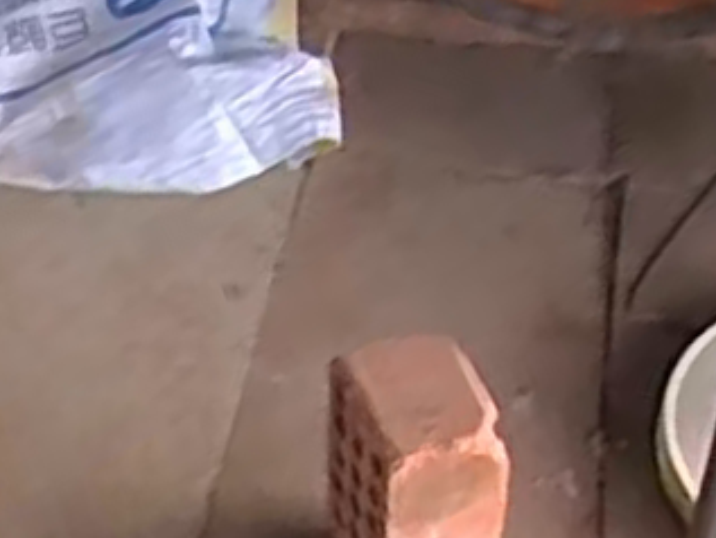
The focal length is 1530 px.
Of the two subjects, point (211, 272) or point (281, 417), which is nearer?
point (281, 417)

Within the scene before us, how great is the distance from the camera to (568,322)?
1367 mm

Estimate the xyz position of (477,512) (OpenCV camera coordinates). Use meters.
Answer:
(0.077, 0.157, 1.003)

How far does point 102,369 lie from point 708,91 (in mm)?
654

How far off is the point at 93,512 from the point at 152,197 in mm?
366

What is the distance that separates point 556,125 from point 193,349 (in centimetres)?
46.5

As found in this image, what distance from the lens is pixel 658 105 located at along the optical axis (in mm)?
1518

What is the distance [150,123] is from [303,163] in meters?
0.157

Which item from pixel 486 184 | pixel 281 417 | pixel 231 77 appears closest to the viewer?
pixel 281 417

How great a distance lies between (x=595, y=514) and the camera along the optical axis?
3.894ft

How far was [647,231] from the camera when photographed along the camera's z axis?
4.349ft

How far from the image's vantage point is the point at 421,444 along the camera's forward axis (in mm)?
945

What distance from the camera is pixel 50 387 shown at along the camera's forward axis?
1.271 m

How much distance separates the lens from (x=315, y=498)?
3.735 feet

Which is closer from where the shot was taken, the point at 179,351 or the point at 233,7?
the point at 179,351

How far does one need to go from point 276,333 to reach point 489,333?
17.5cm

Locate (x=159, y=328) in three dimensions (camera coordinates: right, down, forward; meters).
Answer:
(-0.172, 0.052, 1.318)

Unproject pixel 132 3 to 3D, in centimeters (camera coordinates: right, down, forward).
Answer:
(-21.4, -25.3, 144.0)

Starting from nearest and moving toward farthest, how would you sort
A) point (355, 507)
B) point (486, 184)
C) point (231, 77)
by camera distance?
point (355, 507) < point (231, 77) < point (486, 184)

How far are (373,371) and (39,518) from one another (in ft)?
1.108

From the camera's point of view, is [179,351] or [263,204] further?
[263,204]

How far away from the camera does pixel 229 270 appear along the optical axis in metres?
1.369

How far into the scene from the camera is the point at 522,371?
49.59 inches
